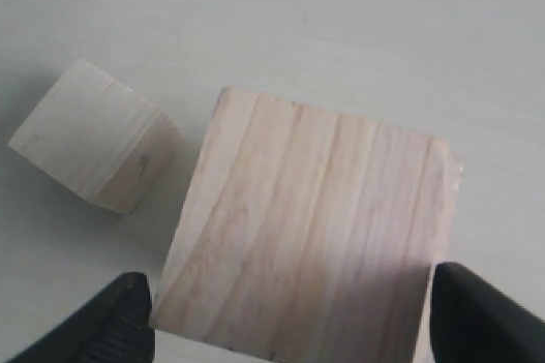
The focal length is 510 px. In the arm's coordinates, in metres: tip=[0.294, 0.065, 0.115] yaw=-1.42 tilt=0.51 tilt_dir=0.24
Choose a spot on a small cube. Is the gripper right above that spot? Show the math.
Small cube: pixel (92, 134)
Spot straight below the gripper: (289, 307)
Offset right in the image: about -0.088 m
Offset up in the image: about 0.060 m
Image right, in the arm's axes = (cos(yaw), sin(yaw)) = (cos(-1.42), sin(-1.42)) = (0.150, -0.989)
Image up, in the arm's axes = (-sin(yaw), cos(yaw)) = (0.989, 0.150)
Move = offset right * image right + offset up * image up = -0.088 * (0.150, -0.989) + 0.060 * (0.989, 0.150) = (0.046, 0.096) m
New position = tip + move = (0.294, 0.065) + (0.046, 0.096) = (0.340, 0.161) m
Length of the move = sqrt(0.046^2 + 0.096^2) = 0.106 m
Lined up (within 0.02 m)? 0.106 >= 0.02, so no
